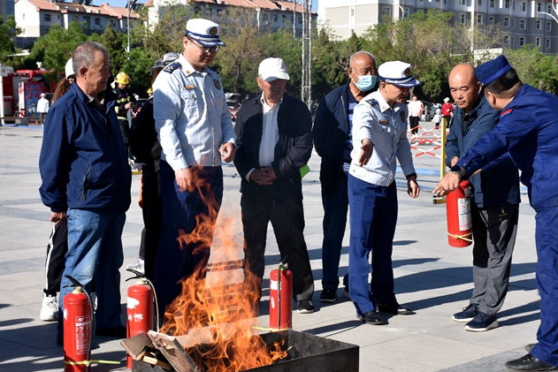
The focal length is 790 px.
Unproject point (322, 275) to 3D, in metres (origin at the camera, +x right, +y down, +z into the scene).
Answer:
(0.42, 0.86, 7.65)

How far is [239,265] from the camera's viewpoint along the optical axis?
5718 mm

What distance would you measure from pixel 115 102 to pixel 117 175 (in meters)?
0.62

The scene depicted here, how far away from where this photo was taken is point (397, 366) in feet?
16.5

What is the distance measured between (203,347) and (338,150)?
3.37 metres

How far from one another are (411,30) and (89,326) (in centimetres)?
7510

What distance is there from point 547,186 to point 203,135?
2.38 meters

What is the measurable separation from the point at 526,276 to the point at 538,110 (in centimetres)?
352

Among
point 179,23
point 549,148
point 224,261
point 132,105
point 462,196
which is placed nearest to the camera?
point 549,148

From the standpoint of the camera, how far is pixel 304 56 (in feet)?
125

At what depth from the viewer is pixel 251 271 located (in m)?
6.88

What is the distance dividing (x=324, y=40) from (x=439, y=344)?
7322 centimetres

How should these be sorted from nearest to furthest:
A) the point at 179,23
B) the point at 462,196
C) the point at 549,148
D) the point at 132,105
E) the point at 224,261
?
the point at 549,148, the point at 462,196, the point at 224,261, the point at 132,105, the point at 179,23

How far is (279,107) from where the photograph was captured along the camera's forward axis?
6594 mm

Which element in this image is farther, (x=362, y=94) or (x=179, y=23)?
(x=179, y=23)

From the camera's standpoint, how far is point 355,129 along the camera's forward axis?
6072mm

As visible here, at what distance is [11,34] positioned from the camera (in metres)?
56.7

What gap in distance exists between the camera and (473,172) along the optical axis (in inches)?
191

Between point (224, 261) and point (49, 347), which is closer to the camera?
point (49, 347)

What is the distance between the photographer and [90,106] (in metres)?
5.53

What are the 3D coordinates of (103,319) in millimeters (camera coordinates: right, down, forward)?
(-1281, 973, 5811)

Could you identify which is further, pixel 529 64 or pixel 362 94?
pixel 529 64

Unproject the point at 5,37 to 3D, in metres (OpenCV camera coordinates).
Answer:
(-17.65, -9.60, 52.21)
